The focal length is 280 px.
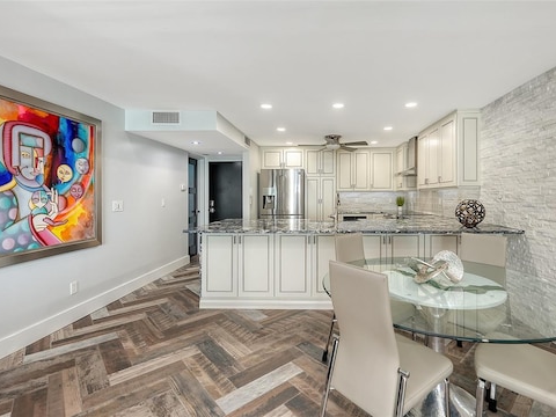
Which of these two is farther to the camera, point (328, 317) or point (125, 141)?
point (125, 141)

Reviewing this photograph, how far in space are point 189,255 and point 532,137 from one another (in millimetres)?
5367

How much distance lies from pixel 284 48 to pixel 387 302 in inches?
72.5

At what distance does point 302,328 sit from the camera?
8.55 feet

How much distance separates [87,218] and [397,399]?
130 inches

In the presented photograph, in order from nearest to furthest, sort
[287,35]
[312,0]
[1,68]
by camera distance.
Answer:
[312,0], [287,35], [1,68]

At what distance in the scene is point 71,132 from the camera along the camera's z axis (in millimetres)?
2988

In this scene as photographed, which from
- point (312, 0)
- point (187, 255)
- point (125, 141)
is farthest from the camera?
point (187, 255)

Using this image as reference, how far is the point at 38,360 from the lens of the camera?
236 cm

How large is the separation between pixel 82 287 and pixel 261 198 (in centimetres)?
321

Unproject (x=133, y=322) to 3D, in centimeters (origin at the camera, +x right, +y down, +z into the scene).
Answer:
(-140, 114, 294)

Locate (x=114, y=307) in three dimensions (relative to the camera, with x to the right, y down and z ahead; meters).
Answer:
(-1.81, 1.12, 3.35)

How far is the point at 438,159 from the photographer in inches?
141

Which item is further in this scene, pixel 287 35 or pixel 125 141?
pixel 125 141

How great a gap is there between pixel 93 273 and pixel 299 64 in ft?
10.1

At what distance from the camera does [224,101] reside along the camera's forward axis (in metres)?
3.19

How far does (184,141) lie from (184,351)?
9.83 feet

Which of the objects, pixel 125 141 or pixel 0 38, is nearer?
pixel 0 38

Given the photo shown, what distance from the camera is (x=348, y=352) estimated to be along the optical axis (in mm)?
1295

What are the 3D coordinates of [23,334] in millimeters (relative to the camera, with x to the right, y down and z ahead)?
(-2089, 1051, 2577)

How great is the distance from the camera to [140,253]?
13.2ft

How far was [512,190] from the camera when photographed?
8.57ft

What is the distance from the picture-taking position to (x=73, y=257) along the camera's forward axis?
10.0 ft
